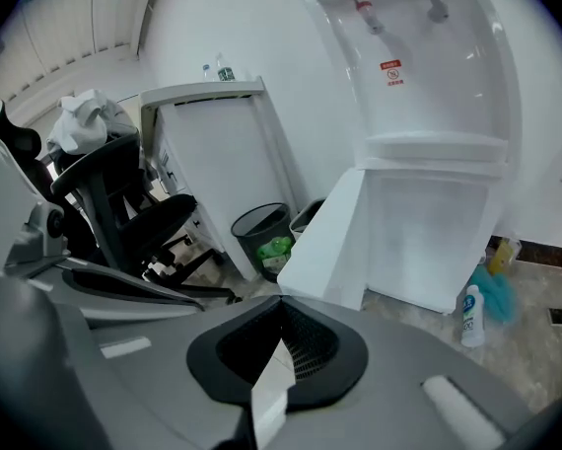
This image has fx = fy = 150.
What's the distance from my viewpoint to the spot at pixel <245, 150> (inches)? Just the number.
22.8

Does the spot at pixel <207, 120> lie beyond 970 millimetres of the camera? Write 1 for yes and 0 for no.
0

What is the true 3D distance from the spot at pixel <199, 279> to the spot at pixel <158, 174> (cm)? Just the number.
70.2

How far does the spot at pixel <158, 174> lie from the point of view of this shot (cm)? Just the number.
75.4

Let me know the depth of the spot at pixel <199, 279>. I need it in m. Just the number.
0.790

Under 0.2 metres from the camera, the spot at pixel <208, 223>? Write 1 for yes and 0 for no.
0

